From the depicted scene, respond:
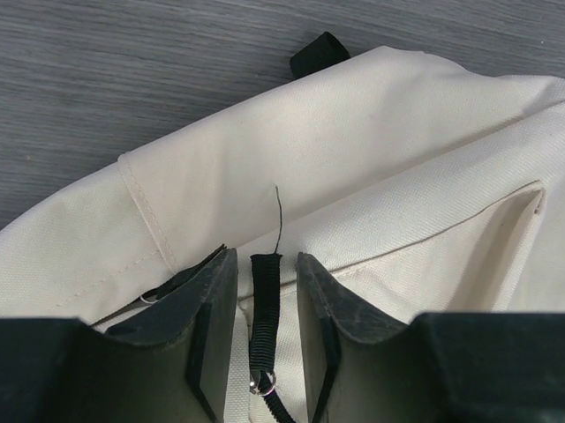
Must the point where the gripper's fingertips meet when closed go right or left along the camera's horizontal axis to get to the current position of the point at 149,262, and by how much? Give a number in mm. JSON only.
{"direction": "left", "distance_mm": 52}

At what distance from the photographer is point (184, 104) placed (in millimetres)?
221

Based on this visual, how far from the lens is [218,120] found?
0.544 feet

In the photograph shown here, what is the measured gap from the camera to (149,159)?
16.1cm

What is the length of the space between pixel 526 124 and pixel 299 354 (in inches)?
5.25

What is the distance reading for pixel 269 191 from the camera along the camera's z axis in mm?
168

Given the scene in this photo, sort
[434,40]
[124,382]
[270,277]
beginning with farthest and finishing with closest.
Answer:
1. [434,40]
2. [270,277]
3. [124,382]

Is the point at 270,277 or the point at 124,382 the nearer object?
the point at 124,382

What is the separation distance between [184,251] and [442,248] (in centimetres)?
11.1

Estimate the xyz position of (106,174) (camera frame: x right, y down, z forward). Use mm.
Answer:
(-75, -16, 160)

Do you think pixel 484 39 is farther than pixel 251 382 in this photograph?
Yes

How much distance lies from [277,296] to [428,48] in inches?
7.51

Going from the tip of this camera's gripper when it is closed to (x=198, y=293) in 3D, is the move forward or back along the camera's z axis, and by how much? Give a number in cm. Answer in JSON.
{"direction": "back", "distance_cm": 5.1}

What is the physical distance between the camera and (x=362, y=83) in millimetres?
168

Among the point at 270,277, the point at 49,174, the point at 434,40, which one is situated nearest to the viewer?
the point at 270,277

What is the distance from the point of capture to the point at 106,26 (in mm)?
201

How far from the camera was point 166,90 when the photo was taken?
217mm

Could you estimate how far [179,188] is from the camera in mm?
165

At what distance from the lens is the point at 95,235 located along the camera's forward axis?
0.164 meters

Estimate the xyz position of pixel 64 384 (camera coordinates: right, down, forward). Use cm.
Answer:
(-1.8, 1.5, 3.1)

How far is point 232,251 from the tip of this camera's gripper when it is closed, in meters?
0.013

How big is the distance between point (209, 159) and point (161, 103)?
0.249ft

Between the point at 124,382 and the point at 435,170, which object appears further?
the point at 435,170

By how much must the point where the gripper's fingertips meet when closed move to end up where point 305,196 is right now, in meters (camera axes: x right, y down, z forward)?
(0.018, -0.025, 0.019)

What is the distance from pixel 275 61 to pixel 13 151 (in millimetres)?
158

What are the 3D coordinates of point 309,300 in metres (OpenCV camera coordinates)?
(0.007, 0.022, 0.094)

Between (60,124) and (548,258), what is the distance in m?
0.271
